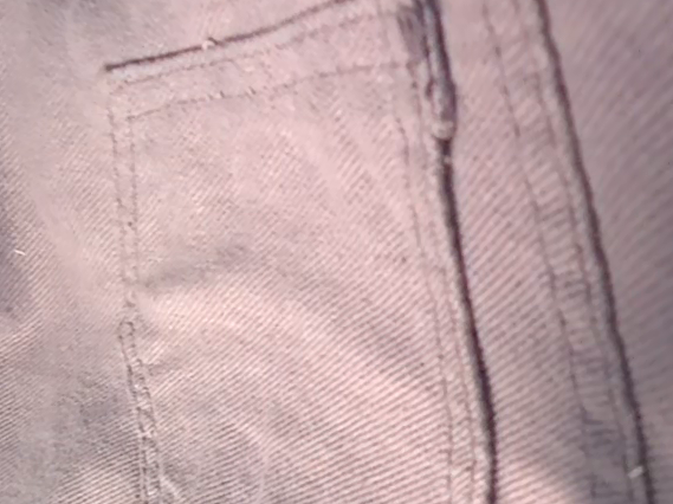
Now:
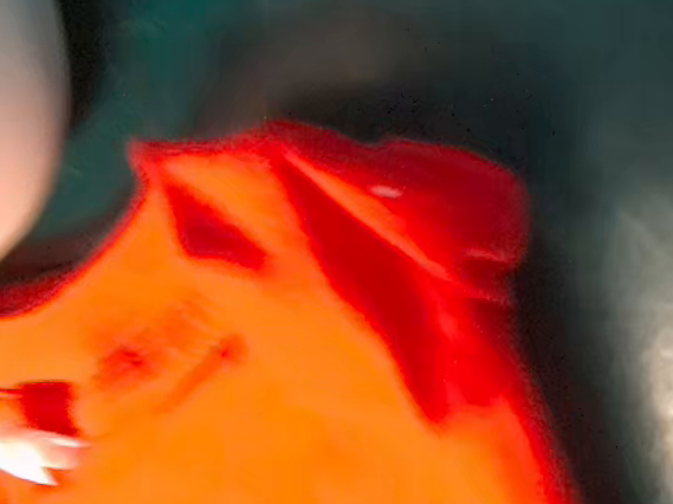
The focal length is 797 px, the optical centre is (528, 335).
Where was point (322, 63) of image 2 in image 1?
out of view
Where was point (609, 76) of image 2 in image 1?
out of view
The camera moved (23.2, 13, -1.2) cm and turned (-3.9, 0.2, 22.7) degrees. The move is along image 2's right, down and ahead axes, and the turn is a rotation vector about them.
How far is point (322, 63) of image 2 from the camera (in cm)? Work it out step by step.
In image 1: out of view, so can't triangulate
Estimated depth ≈ 13.3 cm
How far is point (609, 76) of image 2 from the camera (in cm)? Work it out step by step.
In image 1: out of view, so can't triangulate
Estimated depth ≈ 11.3 cm
